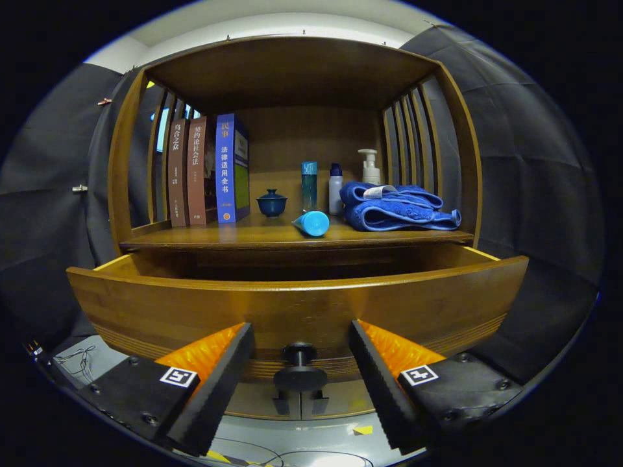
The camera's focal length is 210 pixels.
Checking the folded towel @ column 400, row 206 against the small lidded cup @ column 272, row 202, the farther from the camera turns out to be the small lidded cup.
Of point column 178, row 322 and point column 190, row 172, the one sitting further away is point column 190, row 172.
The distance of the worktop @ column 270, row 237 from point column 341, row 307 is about 15.6 centimeters.
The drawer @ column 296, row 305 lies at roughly 13.3 centimeters from the camera.
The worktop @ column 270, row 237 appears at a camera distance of 26.4 centimeters.
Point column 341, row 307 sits 13.6 centimeters from the camera.
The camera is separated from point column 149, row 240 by 24.4 centimeters.
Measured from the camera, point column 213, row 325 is 13.2 centimeters away.
